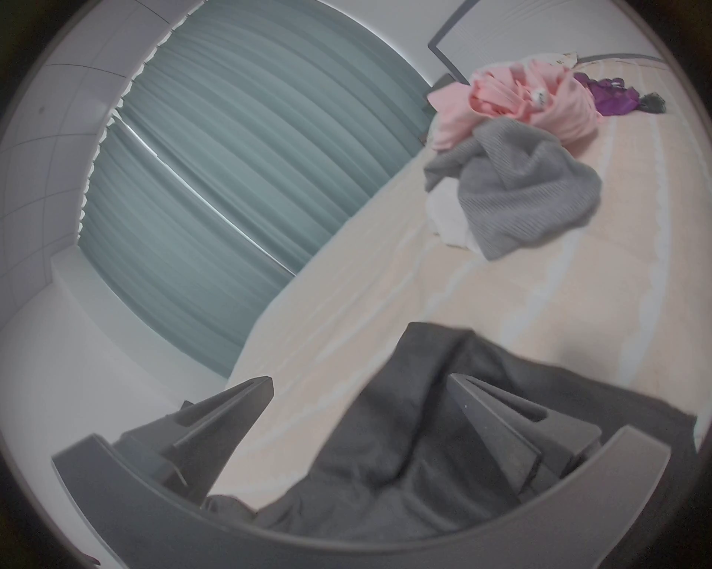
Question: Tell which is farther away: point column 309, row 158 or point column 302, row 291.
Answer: point column 309, row 158

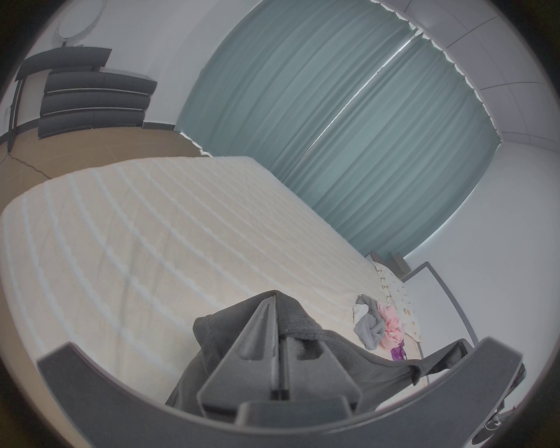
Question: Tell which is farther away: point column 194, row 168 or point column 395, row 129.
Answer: point column 395, row 129

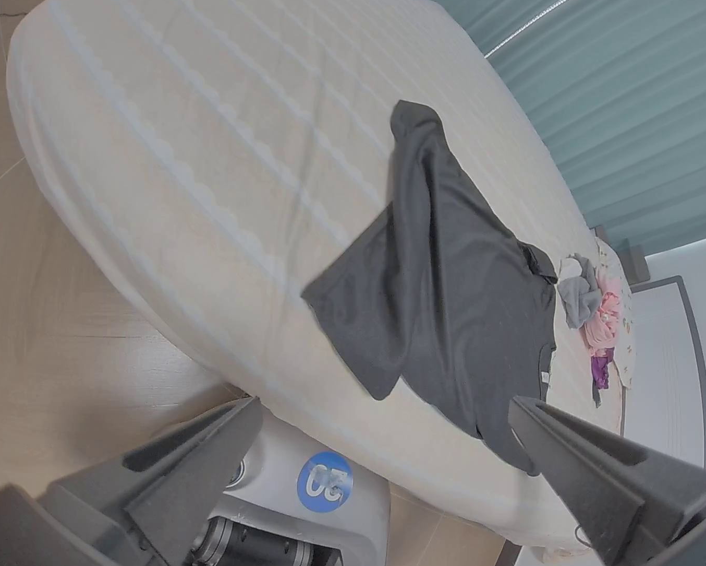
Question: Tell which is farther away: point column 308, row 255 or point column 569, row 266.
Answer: point column 569, row 266

